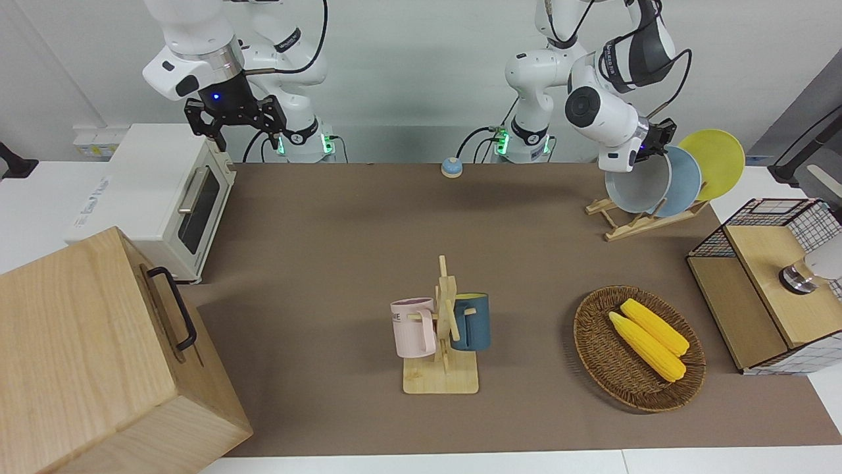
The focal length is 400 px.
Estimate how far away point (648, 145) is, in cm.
85.0
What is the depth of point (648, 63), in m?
0.693
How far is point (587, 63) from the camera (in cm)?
77.0
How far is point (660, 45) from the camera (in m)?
0.683
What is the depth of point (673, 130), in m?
0.871
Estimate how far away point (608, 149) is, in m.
0.838
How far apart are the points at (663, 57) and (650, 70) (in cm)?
2.6
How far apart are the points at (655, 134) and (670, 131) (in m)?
0.059
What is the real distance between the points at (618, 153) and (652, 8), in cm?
25.8
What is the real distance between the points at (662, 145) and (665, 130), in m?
0.047
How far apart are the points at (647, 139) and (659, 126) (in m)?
0.066
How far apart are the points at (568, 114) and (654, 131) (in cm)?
22.5
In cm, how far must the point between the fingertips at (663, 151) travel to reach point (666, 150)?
1.9
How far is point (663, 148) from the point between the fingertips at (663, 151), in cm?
3.3
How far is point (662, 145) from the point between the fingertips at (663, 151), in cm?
5.4
